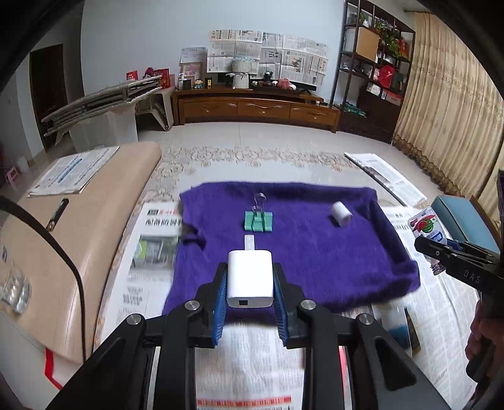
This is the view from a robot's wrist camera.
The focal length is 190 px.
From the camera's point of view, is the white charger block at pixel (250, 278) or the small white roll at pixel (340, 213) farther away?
The small white roll.
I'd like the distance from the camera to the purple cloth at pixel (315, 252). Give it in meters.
Somewhere near 0.270 m.
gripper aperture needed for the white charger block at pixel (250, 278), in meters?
Something like 0.025 m.
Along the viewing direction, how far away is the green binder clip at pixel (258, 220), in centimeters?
Close to 29.0 cm.
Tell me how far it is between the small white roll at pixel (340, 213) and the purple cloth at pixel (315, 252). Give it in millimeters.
Approximately 87 mm.
